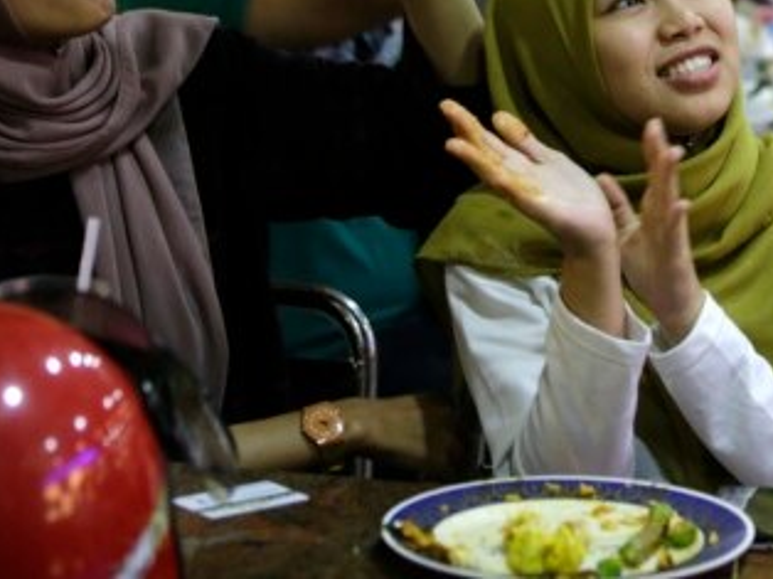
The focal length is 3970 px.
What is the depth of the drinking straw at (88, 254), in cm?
281.0
